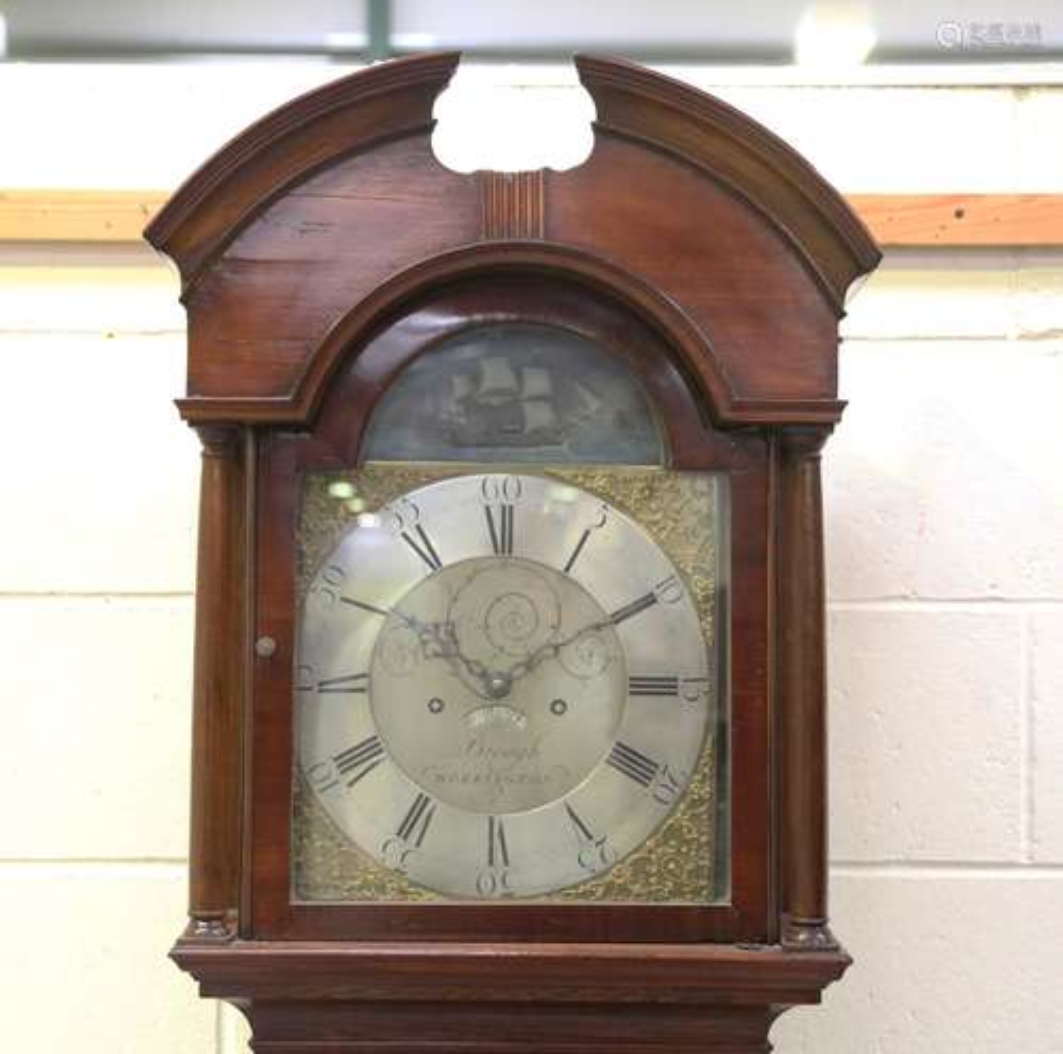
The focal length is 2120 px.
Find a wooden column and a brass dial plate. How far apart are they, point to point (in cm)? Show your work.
Wooden column: pixel (804, 695), depth ~ 152.7 cm
Brass dial plate: pixel (524, 689), depth ~ 154.7 cm
Offset in the image plane ~ 20.2 cm
Depth offset = 154.7 - 152.7 = 2.0 cm
Total distance = sqrt(offset in the image plane**2 + depth offset**2) = sqrt(20.2**2 + 2.0**2) = 20.3 cm
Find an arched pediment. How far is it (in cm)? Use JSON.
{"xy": [415, 213], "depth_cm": 152.9}
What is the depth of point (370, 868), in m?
1.53
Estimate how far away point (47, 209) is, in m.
1.79
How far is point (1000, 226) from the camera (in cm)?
179.8
